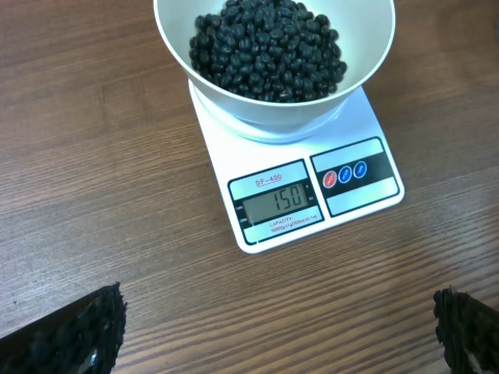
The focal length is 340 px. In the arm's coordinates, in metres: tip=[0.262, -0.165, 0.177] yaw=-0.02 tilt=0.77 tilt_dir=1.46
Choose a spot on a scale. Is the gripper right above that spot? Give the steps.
Scale: at (307, 177)
Where the gripper would land: (266, 299)
Offset right in the picture ≈ 0.031 m
Offset up in the picture ≈ 0.099 m
Picture right, in the arm's axes = (cos(yaw), sin(yaw)) = (cos(-0.02), sin(-0.02)) = (1.000, -0.020)
Picture up, in the arm's axes = (-sin(yaw), cos(yaw)) = (0.020, 1.000)
Move = offset right × picture right + offset up × picture up = 0.031 × (1.000, -0.020) + 0.099 × (0.020, 1.000) = (0.033, 0.098) m
Target = tip + move = (0.262, -0.165) + (0.033, 0.098) = (0.295, -0.067) m
Length of the move = √(0.033² + 0.098²) = 0.103 m
Lined up (within 0.02 m)? 0.103 ≥ 0.02, so no
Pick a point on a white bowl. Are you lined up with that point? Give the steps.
White bowl: at (363, 20)
Where the gripper would land: (266, 299)
Offset right in the picture ≈ 0.072 m
Offset up in the picture ≈ 0.218 m
Picture right, in the arm's axes = (cos(yaw), sin(yaw)) = (cos(-0.02), sin(-0.02)) = (1.000, -0.020)
Picture up, in the arm's axes = (-sin(yaw), cos(yaw)) = (0.020, 1.000)
Move = offset right × picture right + offset up × picture up = 0.072 × (1.000, -0.020) + 0.218 × (0.020, 1.000) = (0.076, 0.217) m
Target = tip + move = (0.262, -0.165) + (0.076, 0.217) = (0.338, 0.052) m
Length of the move = √(0.076² + 0.217²) = 0.230 m
Lined up (within 0.02 m)? 0.230 ≥ 0.02, so no
